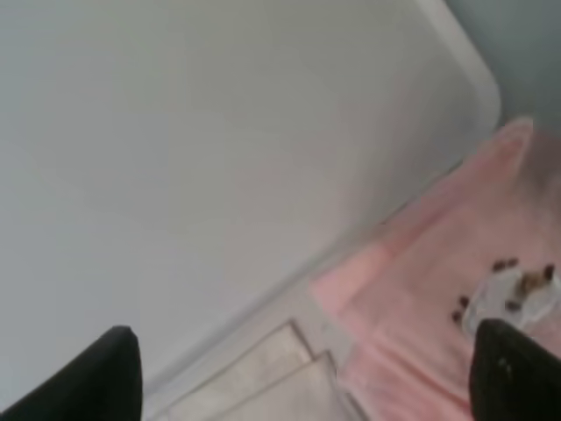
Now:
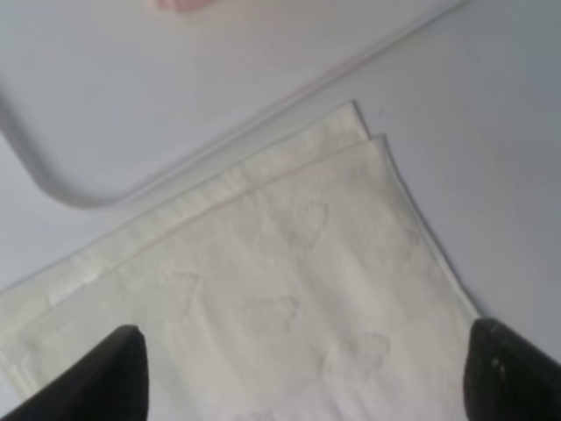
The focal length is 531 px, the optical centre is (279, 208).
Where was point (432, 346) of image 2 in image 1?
out of view
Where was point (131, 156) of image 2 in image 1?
out of view
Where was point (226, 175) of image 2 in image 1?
out of view
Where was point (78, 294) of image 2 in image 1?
out of view
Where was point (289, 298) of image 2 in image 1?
out of view
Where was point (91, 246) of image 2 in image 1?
out of view
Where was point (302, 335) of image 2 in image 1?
out of view
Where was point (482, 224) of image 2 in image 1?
out of view
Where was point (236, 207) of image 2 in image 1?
out of view
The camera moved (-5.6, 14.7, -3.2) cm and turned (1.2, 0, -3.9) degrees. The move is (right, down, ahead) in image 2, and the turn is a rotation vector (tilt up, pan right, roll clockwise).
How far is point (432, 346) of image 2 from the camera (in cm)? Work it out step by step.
Match in image 1: out of view, so can't triangulate
Depth by eye: about 32.6 cm
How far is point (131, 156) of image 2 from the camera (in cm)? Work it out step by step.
Match in image 1: out of view, so can't triangulate
Depth by eye: about 28.4 cm
